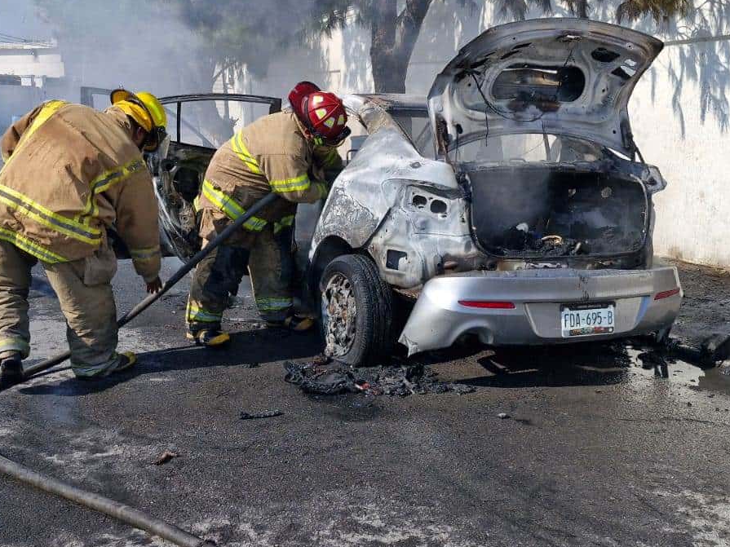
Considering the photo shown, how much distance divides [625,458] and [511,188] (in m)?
1.95

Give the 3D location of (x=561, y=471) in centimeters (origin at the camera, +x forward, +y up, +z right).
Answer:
(386, -78, 78)

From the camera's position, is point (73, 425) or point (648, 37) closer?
point (73, 425)

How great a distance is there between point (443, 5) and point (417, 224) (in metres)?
7.76

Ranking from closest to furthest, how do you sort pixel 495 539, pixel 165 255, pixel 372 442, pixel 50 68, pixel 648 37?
1. pixel 495 539
2. pixel 372 442
3. pixel 648 37
4. pixel 165 255
5. pixel 50 68

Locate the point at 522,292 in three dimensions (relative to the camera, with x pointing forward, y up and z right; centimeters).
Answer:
(458, -9, 74)

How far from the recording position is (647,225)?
5.23 m

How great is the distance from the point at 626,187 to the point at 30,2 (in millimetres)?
17853

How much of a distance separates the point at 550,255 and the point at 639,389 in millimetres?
861

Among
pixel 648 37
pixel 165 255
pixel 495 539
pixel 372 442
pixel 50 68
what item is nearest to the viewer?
pixel 495 539

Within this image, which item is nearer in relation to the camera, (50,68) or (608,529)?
(608,529)

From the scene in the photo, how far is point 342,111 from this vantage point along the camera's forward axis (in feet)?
17.9

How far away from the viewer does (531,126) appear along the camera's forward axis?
5.42 metres

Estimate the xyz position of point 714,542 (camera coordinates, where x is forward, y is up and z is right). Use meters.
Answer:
(3.22, -0.88, 1.15)

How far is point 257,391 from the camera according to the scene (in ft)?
16.2

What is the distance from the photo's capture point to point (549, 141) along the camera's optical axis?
19.5 feet

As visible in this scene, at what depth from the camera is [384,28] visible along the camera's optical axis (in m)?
10.7

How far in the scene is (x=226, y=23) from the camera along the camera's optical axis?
13.2 m

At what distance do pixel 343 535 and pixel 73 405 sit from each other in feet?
6.51

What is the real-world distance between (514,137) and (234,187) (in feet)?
11.1

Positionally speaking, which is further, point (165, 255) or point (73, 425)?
point (165, 255)

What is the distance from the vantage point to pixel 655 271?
4.97 meters

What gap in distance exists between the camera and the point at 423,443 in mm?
4174
